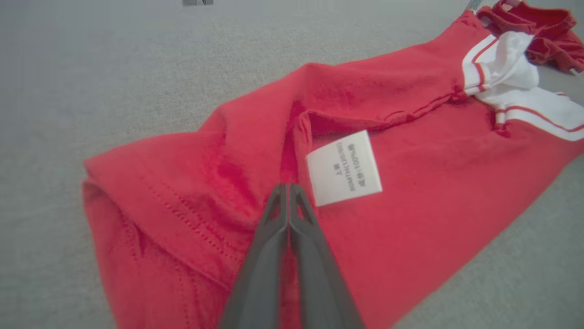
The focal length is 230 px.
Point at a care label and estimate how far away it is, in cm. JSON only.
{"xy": [343, 172], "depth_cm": 9.0}
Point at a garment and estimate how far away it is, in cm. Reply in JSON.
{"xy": [177, 188], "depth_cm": 8.8}
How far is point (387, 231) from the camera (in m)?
0.11
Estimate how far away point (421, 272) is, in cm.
10.5
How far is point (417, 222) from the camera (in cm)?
11.8
